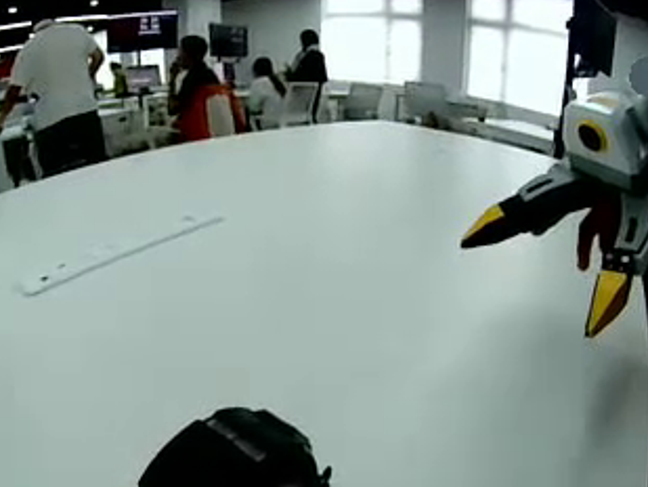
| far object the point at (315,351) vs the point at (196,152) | the point at (196,152) |
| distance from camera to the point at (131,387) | 29.9 cm |
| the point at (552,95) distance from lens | 490.6 cm |
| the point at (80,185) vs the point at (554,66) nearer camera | the point at (80,185) |
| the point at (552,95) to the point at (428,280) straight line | 558.2 cm |
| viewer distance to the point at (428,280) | 48.8 cm |
